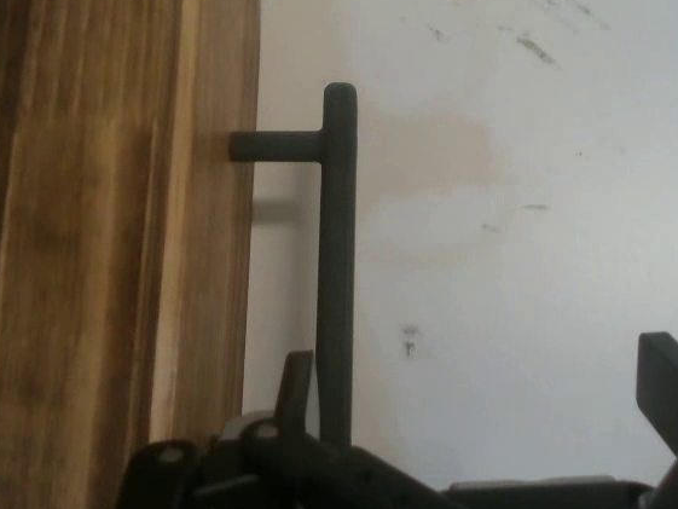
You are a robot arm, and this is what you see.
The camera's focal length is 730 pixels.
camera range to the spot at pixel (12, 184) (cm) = 24.7
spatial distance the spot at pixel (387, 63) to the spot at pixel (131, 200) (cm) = 19.4
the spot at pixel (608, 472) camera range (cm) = 33.7
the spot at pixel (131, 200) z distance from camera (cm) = 24.4
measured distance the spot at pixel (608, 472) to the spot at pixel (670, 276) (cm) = 9.7
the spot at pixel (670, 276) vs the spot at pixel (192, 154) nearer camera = spot at pixel (192, 154)
